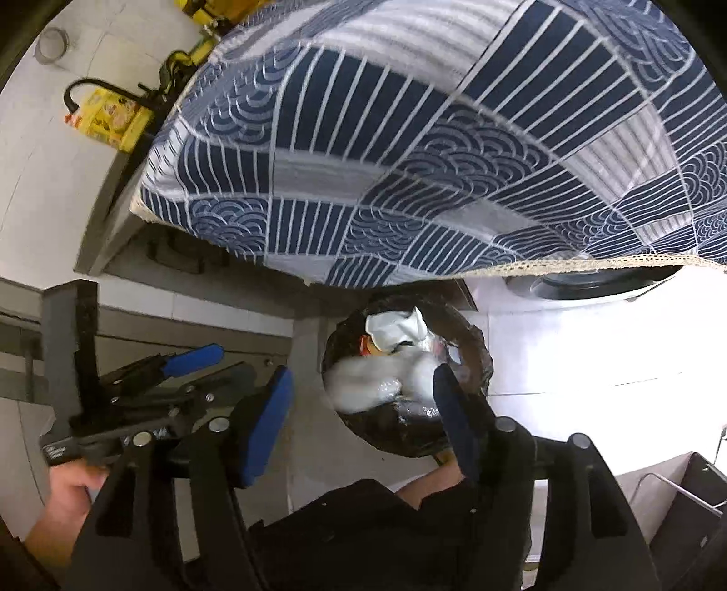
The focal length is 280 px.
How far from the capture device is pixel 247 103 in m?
0.112

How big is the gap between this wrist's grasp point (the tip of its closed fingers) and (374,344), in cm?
34.9

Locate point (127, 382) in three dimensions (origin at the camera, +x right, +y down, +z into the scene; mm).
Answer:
(-181, 63, 155)

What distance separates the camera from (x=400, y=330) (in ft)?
1.451

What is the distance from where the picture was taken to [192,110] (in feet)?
0.530

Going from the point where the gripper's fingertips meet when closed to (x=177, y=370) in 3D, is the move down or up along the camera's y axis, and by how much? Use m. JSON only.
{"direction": "down", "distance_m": 0.023}

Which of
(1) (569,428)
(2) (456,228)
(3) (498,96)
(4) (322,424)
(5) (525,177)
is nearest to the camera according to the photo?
(3) (498,96)

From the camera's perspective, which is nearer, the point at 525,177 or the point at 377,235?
the point at 525,177

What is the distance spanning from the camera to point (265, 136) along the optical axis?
0.131 meters

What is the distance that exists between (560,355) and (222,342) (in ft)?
3.573

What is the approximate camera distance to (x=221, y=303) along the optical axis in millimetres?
840

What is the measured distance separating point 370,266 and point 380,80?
0.775 feet

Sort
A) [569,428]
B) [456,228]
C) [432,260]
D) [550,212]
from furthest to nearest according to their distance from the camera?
[569,428] > [432,260] > [456,228] > [550,212]

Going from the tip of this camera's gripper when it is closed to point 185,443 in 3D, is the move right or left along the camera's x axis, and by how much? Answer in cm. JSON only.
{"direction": "left", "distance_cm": 5.6}

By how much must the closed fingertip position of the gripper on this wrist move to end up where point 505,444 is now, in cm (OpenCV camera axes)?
(4.1, 0.4, -6.5)

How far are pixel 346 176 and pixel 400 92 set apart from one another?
8.3 cm

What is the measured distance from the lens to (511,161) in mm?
130

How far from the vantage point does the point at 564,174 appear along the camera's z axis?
0.125 meters

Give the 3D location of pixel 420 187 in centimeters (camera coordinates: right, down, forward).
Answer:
(4.2, -8.0, 18.3)

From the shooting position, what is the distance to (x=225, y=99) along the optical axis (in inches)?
4.87

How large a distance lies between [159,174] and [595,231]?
1.232 ft

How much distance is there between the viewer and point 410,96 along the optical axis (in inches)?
3.96

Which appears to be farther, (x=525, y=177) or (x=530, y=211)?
(x=530, y=211)

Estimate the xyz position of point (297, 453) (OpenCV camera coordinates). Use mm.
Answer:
(-267, 654, 1054)

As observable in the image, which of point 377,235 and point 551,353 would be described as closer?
point 377,235

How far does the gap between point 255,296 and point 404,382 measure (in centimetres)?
71.2

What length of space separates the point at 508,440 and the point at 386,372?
1.229 ft
